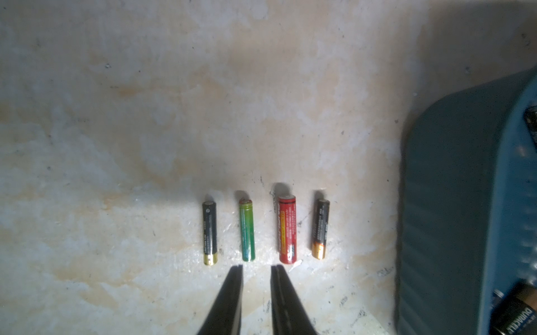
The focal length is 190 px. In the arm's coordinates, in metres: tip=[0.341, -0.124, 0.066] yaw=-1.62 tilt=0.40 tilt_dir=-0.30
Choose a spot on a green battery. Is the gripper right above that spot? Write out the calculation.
Green battery: at (245, 204)
Going straight down, the gripper lands at: (255, 234)
Offset right in the picture ≈ -0.007 m
Offset up in the picture ≈ 0.023 m
Picture right, in the arm's axes = (cos(yaw), sin(yaw)) = (cos(-1.62), sin(-1.62)) = (-0.049, -0.999)
Picture up, in the arm's axes = (-sin(yaw), cos(yaw)) = (0.999, -0.049)
Move = offset right · picture right + offset up · picture up = -0.007 · (-0.049, -0.999) + 0.023 · (0.999, -0.049) = (0.023, 0.006) m
Goal = tip + move = (0.341, -0.124) + (0.023, 0.006) = (0.364, -0.118) m
Length of the move = √(0.023² + 0.006²) = 0.024 m
Lined up (within 0.02 m)? 0.024 ≥ 0.02, so no
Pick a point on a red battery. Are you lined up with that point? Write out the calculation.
Red battery: at (288, 200)
Going straight down, the gripper lands at: (255, 234)
Offset right in the picture ≈ 0.023 m
Offset up in the picture ≈ 0.025 m
Picture right, in the arm's axes = (cos(yaw), sin(yaw)) = (cos(-1.62), sin(-1.62)) = (-0.049, -0.999)
Picture up, in the arm's axes = (-sin(yaw), cos(yaw)) = (0.999, -0.049)
Move = offset right · picture right + offset up · picture up = 0.023 · (-0.049, -0.999) + 0.025 · (0.999, -0.049) = (0.024, -0.024) m
Goal = tip + move = (0.341, -0.124) + (0.024, -0.024) = (0.365, -0.148) m
Length of the move = √(0.024² + (-0.024)²) = 0.034 m
Lined up (within 0.02 m)? 0.034 ≥ 0.02, so no
